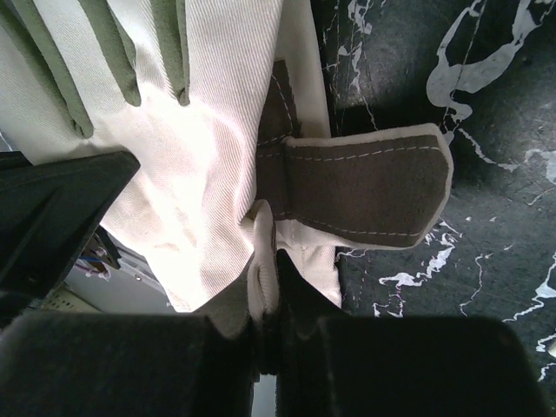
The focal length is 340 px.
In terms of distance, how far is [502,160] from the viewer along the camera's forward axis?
4.37 inches

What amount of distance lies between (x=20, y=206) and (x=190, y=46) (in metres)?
0.11

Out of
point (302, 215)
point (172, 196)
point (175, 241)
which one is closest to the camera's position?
point (302, 215)

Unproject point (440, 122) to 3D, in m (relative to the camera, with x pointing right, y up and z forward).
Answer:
(0.055, 0.030, 0.114)

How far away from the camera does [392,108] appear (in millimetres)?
119

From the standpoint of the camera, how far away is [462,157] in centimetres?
11.7

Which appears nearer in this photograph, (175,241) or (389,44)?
(389,44)

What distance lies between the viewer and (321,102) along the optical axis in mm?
127

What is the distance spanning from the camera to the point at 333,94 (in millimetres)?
128

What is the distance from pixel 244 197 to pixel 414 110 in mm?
67

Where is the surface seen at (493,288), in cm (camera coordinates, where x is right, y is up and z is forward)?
(9.3, -3.3, 14.6)

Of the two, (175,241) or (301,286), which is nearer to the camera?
(301,286)

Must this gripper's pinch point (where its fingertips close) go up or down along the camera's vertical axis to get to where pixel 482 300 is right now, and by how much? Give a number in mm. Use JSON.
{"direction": "down", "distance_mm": 20}

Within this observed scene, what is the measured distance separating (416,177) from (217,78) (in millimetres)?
71

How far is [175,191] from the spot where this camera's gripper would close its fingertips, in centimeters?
6.0

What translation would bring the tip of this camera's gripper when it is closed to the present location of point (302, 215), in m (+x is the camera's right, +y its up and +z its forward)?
(0.013, 0.018, 0.002)

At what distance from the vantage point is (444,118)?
0.11 metres

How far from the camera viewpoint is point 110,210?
191 mm

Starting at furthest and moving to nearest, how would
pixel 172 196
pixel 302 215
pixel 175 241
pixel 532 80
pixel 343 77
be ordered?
pixel 175 241, pixel 172 196, pixel 302 215, pixel 343 77, pixel 532 80

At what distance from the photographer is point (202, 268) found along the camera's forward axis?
0.552 feet

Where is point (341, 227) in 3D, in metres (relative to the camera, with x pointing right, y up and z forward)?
(0.026, -0.006, 0.140)

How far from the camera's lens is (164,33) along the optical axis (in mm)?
109

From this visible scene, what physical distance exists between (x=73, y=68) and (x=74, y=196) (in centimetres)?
5.8

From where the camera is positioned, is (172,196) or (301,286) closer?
(301,286)

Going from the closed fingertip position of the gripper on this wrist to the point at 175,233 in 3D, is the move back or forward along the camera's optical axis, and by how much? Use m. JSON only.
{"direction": "forward", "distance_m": 0.045}
